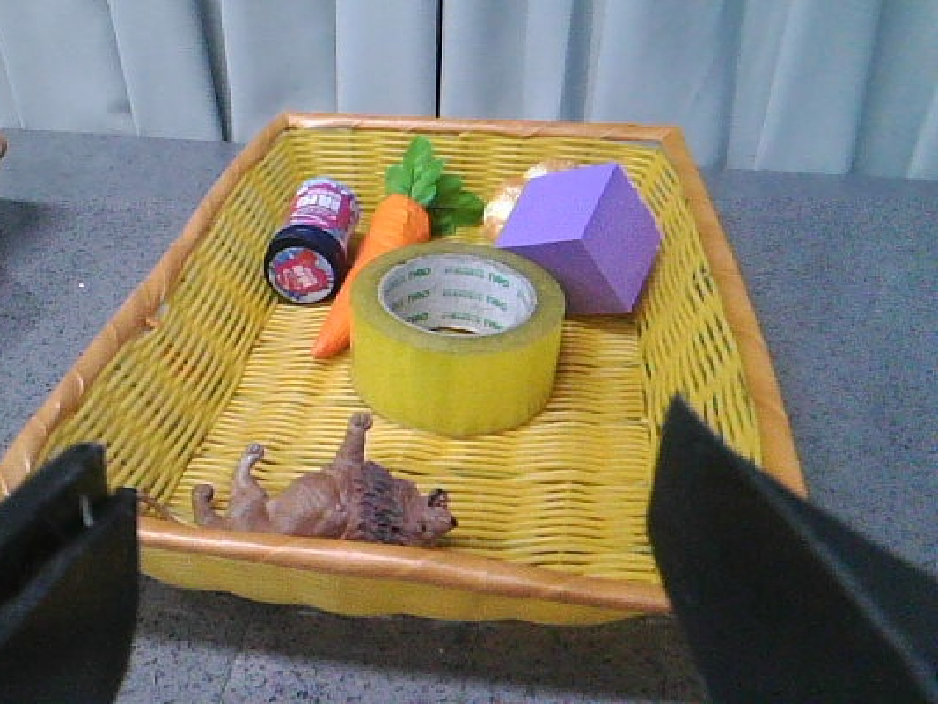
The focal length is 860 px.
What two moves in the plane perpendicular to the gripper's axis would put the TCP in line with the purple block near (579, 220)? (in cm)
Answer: right: 10.6, then down: 7.0
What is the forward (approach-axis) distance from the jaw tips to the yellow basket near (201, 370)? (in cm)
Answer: 30.2
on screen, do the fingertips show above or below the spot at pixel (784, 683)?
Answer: Above
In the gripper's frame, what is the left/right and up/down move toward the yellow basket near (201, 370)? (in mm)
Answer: left: 92, then down: 140
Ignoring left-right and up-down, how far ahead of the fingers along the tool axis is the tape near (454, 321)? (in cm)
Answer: 35.7
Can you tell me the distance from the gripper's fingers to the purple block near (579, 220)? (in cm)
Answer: 36.4
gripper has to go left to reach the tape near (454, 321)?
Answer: No
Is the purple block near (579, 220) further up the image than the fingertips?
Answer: Yes
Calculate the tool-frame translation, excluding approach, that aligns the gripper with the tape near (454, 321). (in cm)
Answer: right: 4.4, then down: 13.6
